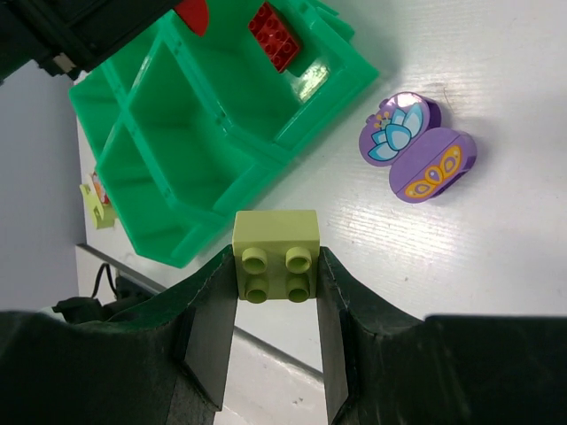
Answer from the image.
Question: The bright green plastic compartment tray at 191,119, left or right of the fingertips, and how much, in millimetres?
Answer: 126 to the left

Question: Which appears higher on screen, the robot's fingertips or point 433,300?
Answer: the robot's fingertips

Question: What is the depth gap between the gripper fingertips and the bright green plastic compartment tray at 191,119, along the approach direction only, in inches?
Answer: 11.8

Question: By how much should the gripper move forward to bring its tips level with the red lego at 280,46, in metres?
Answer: 0.249

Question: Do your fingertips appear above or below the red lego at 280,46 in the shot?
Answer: below

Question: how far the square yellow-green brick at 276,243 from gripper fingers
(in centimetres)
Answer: 2.3

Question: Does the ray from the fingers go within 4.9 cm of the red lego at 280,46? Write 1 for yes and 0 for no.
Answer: 1

